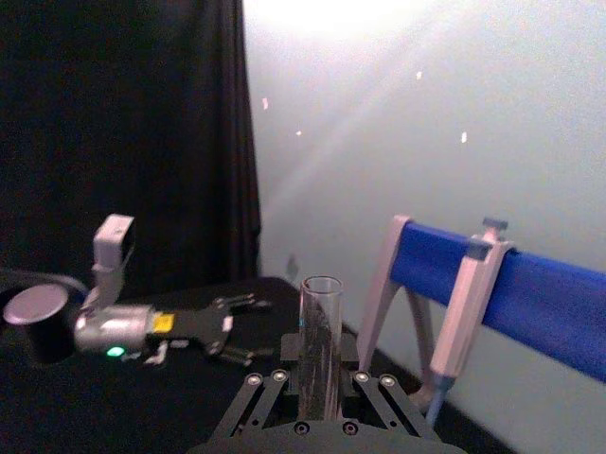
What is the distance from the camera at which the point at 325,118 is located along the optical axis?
732 mm

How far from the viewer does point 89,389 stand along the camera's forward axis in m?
0.539

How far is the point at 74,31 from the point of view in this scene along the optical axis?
0.812 metres

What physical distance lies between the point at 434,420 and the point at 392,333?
29.9 centimetres

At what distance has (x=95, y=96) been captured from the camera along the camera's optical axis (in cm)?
85.6

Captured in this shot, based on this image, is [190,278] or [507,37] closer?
[507,37]

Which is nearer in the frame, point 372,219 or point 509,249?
point 509,249

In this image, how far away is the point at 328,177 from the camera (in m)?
0.751

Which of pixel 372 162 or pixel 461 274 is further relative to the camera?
pixel 372 162

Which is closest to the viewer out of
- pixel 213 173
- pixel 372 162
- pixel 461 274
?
pixel 461 274

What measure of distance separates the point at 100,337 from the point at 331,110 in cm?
53.5

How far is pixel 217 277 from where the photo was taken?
1.101 metres

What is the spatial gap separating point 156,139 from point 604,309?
94.3cm

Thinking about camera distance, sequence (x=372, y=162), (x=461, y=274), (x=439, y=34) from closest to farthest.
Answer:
1. (x=461, y=274)
2. (x=439, y=34)
3. (x=372, y=162)

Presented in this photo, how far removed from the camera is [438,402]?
0.325m

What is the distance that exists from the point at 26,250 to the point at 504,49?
97.7cm

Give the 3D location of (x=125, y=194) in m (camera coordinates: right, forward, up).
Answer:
(-0.438, 0.929, 0.082)

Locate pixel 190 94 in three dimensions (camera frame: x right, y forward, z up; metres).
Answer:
(-0.286, 0.968, 0.348)

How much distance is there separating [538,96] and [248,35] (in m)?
0.827

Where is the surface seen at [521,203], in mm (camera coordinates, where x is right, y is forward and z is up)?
(242, 407, 26)

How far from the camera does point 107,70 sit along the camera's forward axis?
859 mm

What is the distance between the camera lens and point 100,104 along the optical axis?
0.865m

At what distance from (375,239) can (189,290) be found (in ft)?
1.631
